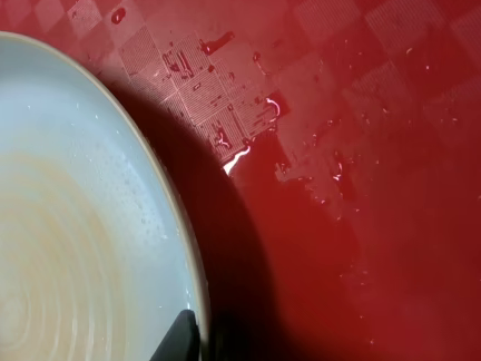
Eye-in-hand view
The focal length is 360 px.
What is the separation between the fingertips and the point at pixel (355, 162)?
2.2 inches away.
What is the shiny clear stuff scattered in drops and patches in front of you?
It looks like spilled liquid, probably water.
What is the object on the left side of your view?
A plate or shallow dish
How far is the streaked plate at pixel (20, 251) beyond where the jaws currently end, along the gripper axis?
1.3 inches forward.
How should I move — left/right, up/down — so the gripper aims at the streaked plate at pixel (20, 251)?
2.5 inches to the left and 0.0 inches up.
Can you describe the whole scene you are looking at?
A pale plate or shallow dish with concentric rings and a brownish tint toward its middle sits on a red surface with a checkered texture. Clear liquid is spilled across the surface in drops and a larger wet patch. A dark gripper tip shows at the bottom edge, by the rim of the dish.
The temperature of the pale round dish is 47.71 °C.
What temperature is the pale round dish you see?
47.71 °C
